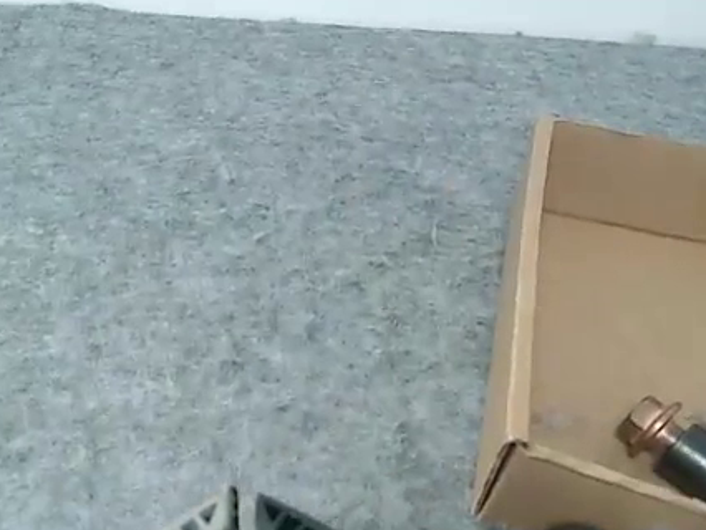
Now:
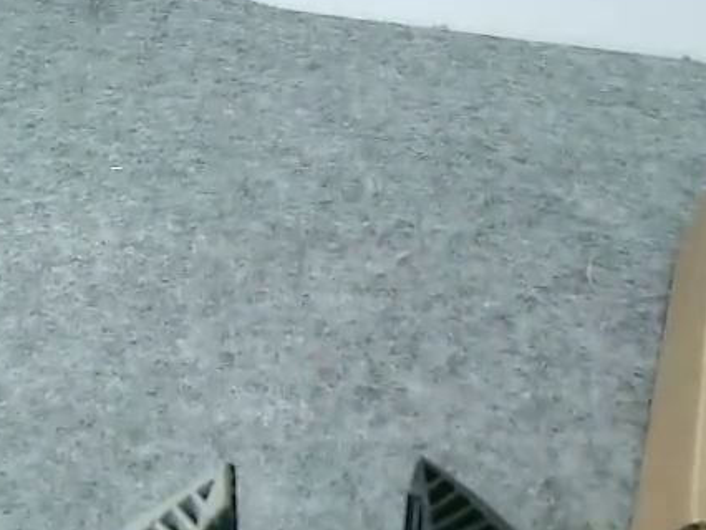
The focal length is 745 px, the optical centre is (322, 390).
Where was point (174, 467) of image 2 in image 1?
[48, 456]
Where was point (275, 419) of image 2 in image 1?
[145, 400]
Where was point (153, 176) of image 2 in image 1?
[11, 183]
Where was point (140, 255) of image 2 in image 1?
[2, 260]
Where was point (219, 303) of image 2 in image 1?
[84, 298]
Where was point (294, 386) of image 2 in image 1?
[161, 368]
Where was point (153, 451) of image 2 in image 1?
[26, 443]
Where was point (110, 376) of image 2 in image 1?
out of view
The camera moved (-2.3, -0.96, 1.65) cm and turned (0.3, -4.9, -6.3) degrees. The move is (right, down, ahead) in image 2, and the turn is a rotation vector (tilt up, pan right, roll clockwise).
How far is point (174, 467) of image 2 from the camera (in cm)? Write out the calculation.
Same point in image 1: (48, 456)
Lens distortion: small
Without the rotation = (48, 456) rotated by (-0.3, 4.9, 6.3) degrees = (113, 432)
Parallax in x = 113 - 174 = -61 px
Pixels from centre = 113 - 322 = -209 px
Depth = (focal length * move right - pixels from centre * move ahead) / parallax = (745 * (-2.3) - (-209) * 1.65) / (-61) = (-1713.5 - (-344.85)) / (-61) = -1368.65 / (-61) = 22.4 cm
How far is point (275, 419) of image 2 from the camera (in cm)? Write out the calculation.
Same point in image 1: (145, 400)
Lens distortion: small
Without the rotation = (145, 400) rotated by (-0.3, 4.9, 6.3) degrees = (211, 388)
Parallax in x = 211 - 275 = -64 px
Pixels from centre = 211 - 322 = -111 px
Depth = (focal length * move right - pixels from centre * move ahead) / parallax = (745 * (-2.3) - (-111) * 1.65) / (-64) = (-1713.5 - (-183.15)) / (-64) = -1530.35 / (-64) = 23.9 cm
